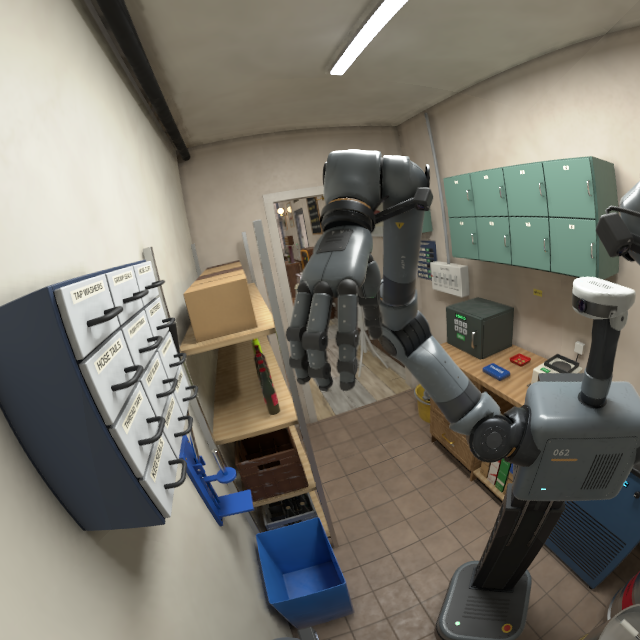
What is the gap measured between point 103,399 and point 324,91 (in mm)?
1988

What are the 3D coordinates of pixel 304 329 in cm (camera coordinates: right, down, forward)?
(-1.5, 0.9, 29.1)

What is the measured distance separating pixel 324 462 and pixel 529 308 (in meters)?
1.96

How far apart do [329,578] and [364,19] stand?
8.982 feet

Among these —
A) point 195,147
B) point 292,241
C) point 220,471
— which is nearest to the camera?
point 220,471

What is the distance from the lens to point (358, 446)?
2510 mm

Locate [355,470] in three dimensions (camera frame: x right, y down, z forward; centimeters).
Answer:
(28.2, 119.5, 223.8)

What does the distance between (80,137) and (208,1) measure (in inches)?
25.18

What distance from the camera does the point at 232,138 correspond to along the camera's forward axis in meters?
2.12

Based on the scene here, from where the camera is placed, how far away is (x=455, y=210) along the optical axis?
1721 mm

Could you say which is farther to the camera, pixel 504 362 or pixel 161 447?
pixel 504 362

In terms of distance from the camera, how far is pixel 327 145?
2344mm

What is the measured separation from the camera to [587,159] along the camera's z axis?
784 mm

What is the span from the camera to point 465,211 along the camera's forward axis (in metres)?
1.64

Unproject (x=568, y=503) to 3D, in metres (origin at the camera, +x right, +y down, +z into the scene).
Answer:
(1.263, 0.932, 1.002)

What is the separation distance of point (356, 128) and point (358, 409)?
2707 millimetres

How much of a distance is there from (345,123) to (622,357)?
8.546 feet

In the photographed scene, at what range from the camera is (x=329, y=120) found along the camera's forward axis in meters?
2.12

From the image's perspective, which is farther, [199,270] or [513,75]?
[199,270]

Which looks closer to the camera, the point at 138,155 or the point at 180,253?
the point at 138,155

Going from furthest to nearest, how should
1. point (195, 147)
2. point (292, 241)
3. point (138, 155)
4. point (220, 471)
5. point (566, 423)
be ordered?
1. point (292, 241)
2. point (195, 147)
3. point (138, 155)
4. point (220, 471)
5. point (566, 423)

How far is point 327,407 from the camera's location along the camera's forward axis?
3.18m

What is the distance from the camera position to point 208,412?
140.0 centimetres
